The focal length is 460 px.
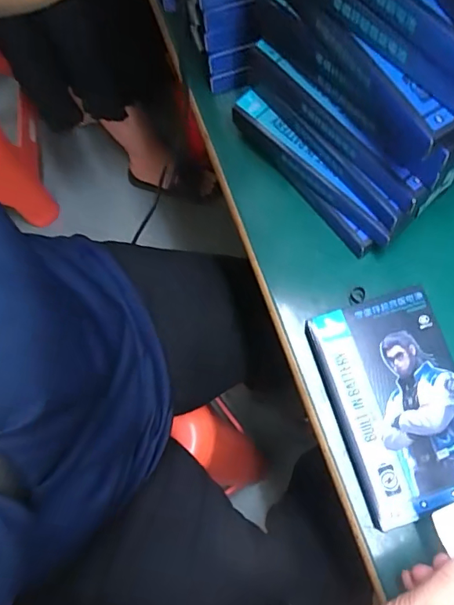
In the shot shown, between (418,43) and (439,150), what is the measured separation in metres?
0.057

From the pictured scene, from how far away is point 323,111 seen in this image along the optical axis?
352 mm

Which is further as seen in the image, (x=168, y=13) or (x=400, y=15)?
(x=168, y=13)

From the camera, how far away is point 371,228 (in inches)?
14.19

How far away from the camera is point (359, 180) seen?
352 mm

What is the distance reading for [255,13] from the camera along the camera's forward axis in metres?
0.369

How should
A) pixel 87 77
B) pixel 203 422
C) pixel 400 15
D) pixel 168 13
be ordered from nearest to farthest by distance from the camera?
pixel 400 15
pixel 168 13
pixel 203 422
pixel 87 77

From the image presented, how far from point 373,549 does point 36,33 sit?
984mm

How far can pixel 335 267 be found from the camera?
510 mm

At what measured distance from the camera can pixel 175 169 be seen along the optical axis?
116.5 centimetres

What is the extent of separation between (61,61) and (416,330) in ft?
2.914

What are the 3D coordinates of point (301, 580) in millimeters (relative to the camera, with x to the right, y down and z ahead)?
(73, 273, 406)

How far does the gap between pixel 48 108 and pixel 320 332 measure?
2.964 feet

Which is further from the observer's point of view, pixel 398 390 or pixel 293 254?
pixel 293 254

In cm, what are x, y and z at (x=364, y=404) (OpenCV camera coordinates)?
(10.2, 7.6, 32.2)

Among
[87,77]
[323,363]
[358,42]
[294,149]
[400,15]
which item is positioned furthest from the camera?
[87,77]

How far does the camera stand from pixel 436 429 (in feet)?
1.006

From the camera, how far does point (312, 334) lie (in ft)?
1.147

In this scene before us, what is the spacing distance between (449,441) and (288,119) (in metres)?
0.272

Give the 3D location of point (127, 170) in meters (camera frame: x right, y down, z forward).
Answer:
(-0.235, -0.311, 1.281)

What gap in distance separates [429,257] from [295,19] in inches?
8.64

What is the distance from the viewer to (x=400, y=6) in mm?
267
